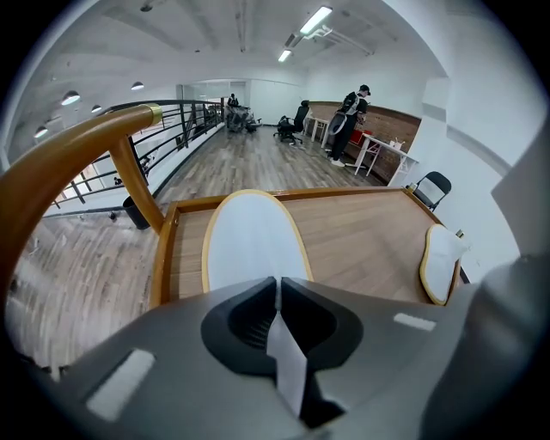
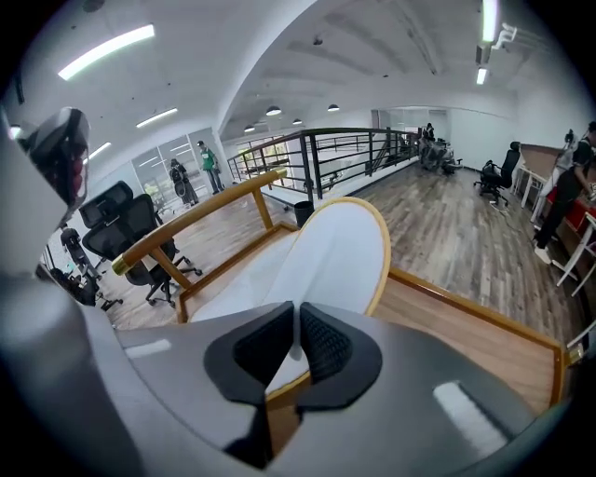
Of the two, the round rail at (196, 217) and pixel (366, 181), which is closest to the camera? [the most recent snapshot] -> the round rail at (196, 217)
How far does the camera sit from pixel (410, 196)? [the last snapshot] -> 1.8 m
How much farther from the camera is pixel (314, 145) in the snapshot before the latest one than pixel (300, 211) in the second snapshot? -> 1.9 m
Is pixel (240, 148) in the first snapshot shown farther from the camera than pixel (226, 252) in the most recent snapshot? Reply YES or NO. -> YES
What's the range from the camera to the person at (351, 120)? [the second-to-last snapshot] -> 1.8 m
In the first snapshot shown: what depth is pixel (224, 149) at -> 2.4 m
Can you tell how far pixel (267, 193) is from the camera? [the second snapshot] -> 2.7 m
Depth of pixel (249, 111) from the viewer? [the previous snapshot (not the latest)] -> 3.5 m
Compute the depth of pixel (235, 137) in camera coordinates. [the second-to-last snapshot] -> 3.1 m
